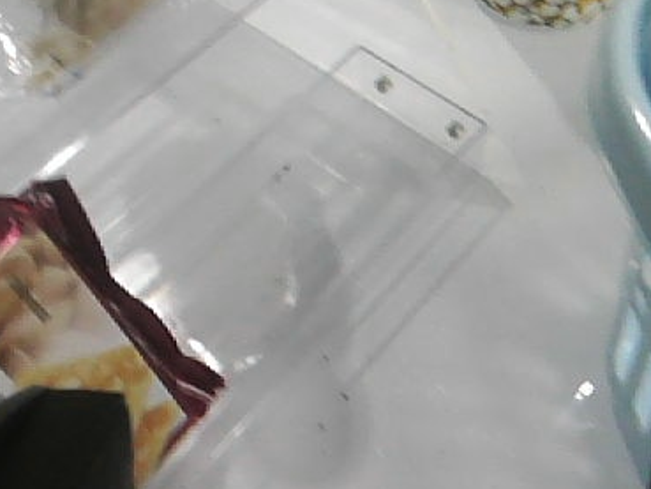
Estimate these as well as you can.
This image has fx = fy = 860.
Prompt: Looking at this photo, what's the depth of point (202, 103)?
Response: It's roughly 17.8 inches from the lens.

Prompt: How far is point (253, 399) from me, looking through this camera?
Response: The camera is 14.2 inches from point (253, 399).

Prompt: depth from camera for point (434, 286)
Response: Close to 15.1 inches.

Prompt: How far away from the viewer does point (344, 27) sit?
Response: It's 18.7 inches away.

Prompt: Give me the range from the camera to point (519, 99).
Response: Close to 17.3 inches.

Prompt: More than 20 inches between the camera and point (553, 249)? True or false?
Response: false

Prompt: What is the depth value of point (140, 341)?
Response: Depth: 12.0 inches.

